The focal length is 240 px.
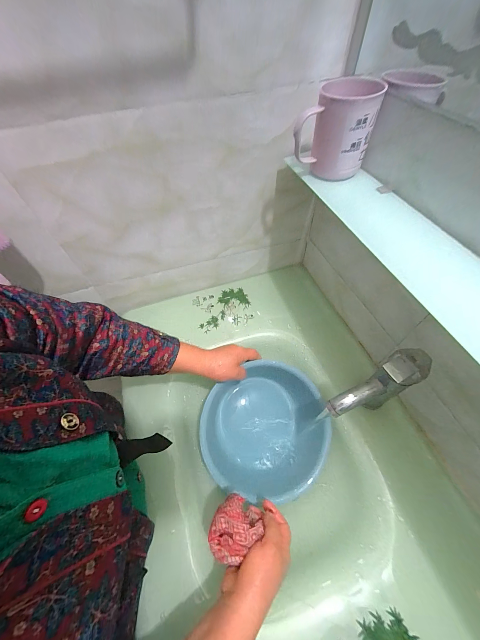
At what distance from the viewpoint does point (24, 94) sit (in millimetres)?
308

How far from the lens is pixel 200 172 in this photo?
1.420ft

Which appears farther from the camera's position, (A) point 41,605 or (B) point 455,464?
(B) point 455,464

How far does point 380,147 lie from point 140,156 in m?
0.37

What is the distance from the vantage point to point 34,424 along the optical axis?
7.05 inches

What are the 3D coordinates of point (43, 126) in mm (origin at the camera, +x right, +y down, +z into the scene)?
(-267, -262, 327)

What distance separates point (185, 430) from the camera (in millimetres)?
488

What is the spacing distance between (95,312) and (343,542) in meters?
0.52

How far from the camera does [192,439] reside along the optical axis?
483 mm

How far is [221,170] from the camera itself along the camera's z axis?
1.470 feet

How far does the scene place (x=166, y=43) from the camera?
0.32 metres

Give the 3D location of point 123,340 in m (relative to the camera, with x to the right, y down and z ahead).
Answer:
(-0.169, 0.030, 0.351)

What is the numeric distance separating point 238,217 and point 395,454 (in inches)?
21.87

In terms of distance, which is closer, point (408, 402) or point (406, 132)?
point (406, 132)

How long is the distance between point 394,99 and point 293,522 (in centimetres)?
68.7

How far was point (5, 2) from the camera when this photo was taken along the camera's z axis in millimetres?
270

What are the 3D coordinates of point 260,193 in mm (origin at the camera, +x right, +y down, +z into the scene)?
(44, -269, 513)

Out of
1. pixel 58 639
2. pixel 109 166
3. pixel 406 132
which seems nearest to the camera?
pixel 58 639

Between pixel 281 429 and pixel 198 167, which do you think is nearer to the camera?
pixel 198 167

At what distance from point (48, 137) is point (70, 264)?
0.751 ft

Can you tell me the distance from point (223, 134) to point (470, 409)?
0.56 metres

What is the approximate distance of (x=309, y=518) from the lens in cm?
42.5

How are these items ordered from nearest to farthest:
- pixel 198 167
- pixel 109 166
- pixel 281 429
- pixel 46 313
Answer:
pixel 46 313
pixel 109 166
pixel 198 167
pixel 281 429
